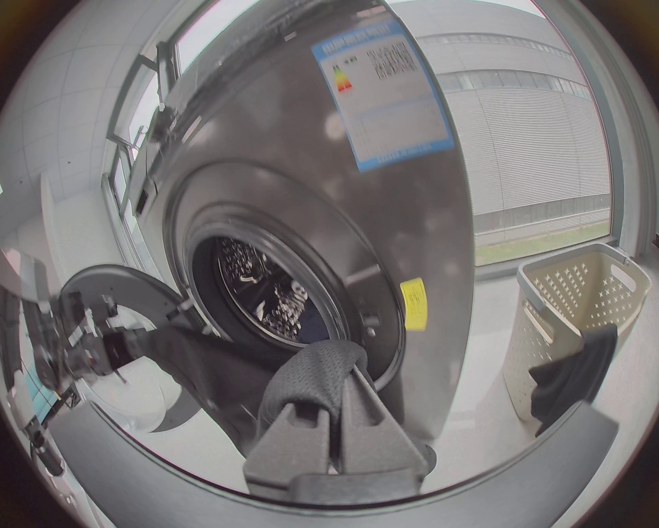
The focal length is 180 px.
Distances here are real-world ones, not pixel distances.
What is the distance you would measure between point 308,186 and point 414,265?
0.103 metres

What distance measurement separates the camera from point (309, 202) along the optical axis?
0.462 feet

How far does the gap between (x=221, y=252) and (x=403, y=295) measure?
0.341 m

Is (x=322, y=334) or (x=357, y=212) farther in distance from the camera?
(x=322, y=334)

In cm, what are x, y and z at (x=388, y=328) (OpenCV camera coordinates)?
(5.9, 6.6, 17.1)

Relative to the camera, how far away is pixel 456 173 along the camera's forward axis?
0.093 m

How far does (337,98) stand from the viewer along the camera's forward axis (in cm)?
9.4

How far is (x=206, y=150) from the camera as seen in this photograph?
0.474 ft

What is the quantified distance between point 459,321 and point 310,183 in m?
0.174

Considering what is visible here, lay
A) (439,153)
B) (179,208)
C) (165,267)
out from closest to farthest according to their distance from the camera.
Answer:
(439,153) → (179,208) → (165,267)

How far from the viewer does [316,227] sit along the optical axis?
15.2 centimetres

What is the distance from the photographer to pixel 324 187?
128 millimetres

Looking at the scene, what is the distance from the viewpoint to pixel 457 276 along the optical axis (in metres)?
0.121

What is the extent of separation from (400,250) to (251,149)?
151 millimetres

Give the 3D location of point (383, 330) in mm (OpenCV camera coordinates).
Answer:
(55, 70, 176)

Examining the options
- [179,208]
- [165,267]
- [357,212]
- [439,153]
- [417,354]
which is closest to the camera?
[439,153]

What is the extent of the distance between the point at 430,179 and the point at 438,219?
0.090 feet

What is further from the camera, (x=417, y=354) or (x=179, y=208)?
(x=179, y=208)

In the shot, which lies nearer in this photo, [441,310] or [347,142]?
[347,142]

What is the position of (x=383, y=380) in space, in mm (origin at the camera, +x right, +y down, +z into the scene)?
(72, 159, 211)

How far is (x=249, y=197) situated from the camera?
16.4 centimetres

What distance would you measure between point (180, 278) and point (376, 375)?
421mm

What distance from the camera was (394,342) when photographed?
0.175 metres
